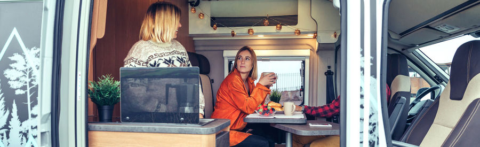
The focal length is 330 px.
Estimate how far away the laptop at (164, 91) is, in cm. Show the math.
Edges: (120, 95), (199, 95)
True size ~ 32.9 cm
Size in the image = 199 - 120 = 79 px
Depth = focal length * true size / size in the image = 330 * 32.9 / 79 = 137.4 cm
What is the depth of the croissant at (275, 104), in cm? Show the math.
Edges: (267, 103), (282, 105)
True size ~ 13.3 cm
Size in the image = sqrt((282 - 267)**2 + (105 - 103)**2) = 15 px
Depth = focal length * true size / size in the image = 330 * 13.3 / 15 = 292.6 cm
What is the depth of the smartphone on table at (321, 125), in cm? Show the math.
Edges: (308, 124), (332, 125)
True size ~ 14.6 cm
Size in the image = sqrt((332 - 308)**2 + (125 - 124)**2) = 24 px
Depth = focal length * true size / size in the image = 330 * 14.6 / 24 = 200.8 cm
